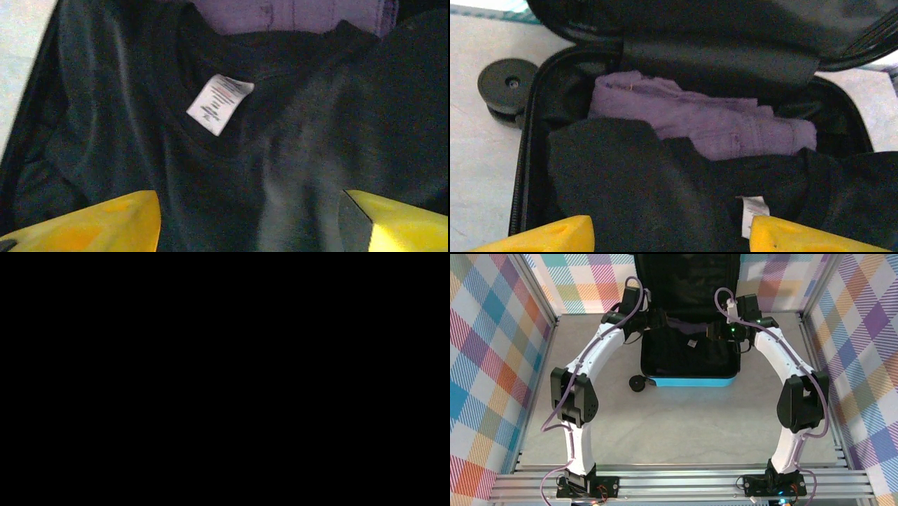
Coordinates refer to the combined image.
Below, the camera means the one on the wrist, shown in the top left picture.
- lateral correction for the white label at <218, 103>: 21 millimetres to the left.
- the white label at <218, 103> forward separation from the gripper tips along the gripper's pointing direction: 128 millimetres.
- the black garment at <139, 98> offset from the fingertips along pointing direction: 140 millimetres.
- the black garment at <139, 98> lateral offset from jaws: 83 millimetres to the left.
